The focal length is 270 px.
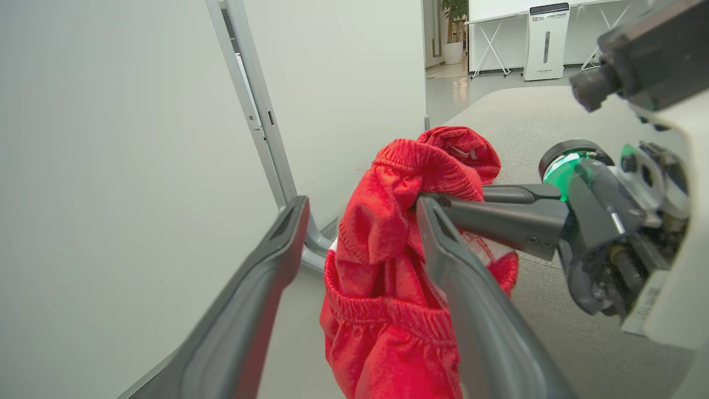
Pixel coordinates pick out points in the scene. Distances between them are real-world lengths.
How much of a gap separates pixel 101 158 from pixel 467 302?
61.8 centimetres

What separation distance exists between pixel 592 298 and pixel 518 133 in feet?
2.06

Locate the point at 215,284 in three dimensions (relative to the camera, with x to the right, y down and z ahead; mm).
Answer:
(-345, 233, 661)

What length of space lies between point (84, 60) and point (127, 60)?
0.06 m

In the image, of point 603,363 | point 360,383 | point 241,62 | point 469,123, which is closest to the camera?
point 360,383

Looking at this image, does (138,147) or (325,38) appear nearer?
(138,147)

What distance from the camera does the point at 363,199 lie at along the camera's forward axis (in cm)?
13.5

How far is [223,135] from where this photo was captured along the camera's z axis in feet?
2.06

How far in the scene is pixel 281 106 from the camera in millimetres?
742

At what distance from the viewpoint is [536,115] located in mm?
727

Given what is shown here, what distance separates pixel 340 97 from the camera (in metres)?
0.92

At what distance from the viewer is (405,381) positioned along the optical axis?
0.411 ft

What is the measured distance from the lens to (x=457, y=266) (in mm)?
76

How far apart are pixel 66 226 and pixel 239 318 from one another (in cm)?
59.4

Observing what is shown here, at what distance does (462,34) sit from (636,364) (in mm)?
5000

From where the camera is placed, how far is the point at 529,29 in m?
2.80

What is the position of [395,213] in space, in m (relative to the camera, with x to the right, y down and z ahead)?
(0.019, 0.011, 0.130)

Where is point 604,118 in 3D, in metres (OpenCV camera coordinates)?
(0.600, -0.173, 0.634)

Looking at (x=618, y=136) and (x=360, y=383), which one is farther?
(x=618, y=136)

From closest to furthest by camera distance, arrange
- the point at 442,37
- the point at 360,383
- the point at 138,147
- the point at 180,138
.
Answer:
the point at 360,383 → the point at 138,147 → the point at 180,138 → the point at 442,37

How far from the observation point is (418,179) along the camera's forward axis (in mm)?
140

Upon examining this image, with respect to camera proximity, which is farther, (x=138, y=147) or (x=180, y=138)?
(x=180, y=138)

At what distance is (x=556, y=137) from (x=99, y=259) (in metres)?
0.94
